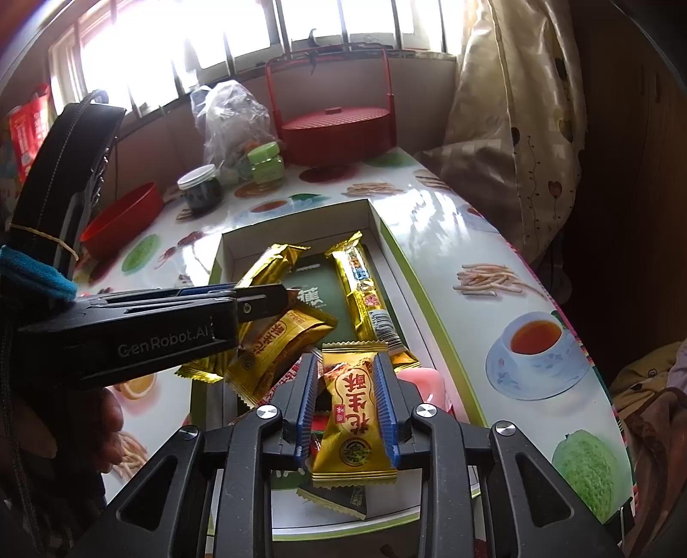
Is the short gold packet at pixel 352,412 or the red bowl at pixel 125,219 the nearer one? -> short gold packet
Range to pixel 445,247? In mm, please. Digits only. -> 229
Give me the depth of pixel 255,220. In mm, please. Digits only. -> 315
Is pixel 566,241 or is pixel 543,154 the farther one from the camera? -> pixel 566,241
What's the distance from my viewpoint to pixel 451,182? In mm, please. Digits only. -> 545
